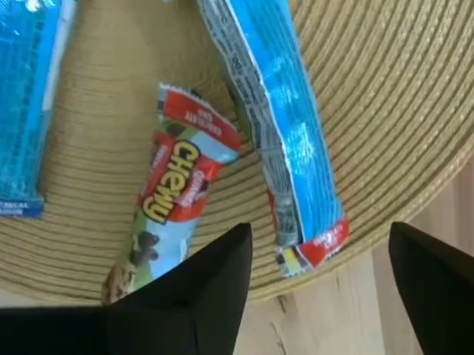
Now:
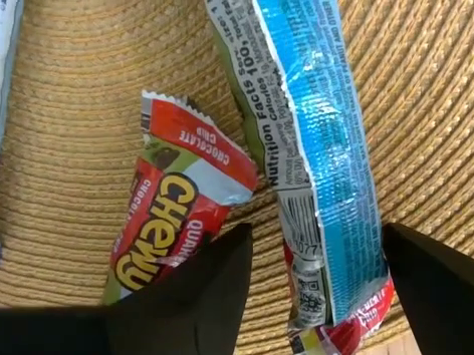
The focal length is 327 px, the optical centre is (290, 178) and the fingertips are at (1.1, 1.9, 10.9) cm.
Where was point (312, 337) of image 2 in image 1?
[290, 252]
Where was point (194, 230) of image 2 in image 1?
[198, 178]
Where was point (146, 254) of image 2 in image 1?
[164, 195]
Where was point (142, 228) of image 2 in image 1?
[161, 177]
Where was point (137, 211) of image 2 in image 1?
[157, 166]
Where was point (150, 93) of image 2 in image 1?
[165, 86]
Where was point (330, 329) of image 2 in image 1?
[302, 247]
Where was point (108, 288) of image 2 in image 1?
[136, 222]
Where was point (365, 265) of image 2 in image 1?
[322, 200]
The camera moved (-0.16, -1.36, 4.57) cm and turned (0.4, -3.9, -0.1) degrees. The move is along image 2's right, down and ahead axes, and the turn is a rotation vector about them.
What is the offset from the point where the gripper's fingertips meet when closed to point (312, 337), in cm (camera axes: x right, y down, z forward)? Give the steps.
Same point in image 1: (290, 252)
Lens distortion: small
With the camera's turn undone = (290, 252) rotated by (-0.4, 3.9, 0.1) degrees = (312, 255)
Parallax in y = 255 - 337 = -82 px
Pixels from centre = 255 - 178 = 77 px
Depth = (focal length * move down - pixels from centre * move ahead) / parallax = (327 * (-1.36) - 77 * 4.57) / (-82) = (-444.72 - 351.89) / (-82) = -796.61 / (-82) = 9.7 cm
Right of the camera = (x - centre x) * depth / focal length = (312 - 290) * 9.7 / 327 = 0.7 cm
Down from the camera = (y - centre y) * depth / focal length = (337 - 178) * 9.7 / 327 = 4.7 cm
Offset = (right, down, depth) - fingertips = (0.7, 4.7, 9.7) - (1.1, 1.9, 10.9) = (-0.4, 2.8, -1.2) cm
Between the fingers? no
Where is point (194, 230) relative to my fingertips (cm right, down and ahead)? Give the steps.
Same point in image 1: (198, 178)
Lens distortion: small
With the camera's turn undone = (198, 178) rotated by (-0.4, 3.9, 0.1) degrees = (222, 180)
Parallax in y = 180 - 230 = -50 px
Pixels from centre = 180 - 178 = 2 px
Depth = (focal length * move down - pixels from centre * move ahead) / parallax = (327 * (-1.36) - 2 * 4.57) / (-50) = (-444.72 - 9.14) / (-50) = -453.86 / (-50) = 9.1 cm
Right of the camera = (x - centre x) * depth / focal length = (194 - 290) * 9.1 / 327 = -2.7 cm
Down from the camera = (y - centre y) * depth / focal length = (230 - 178) * 9.1 / 327 = 1.4 cm
Offset = (right, down, depth) - fingertips = (-2.7, 1.4, 9.1) - (1.1, 1.9, 10.9) = (-3.8, -0.5, -1.8) cm
Between the fingers? maybe
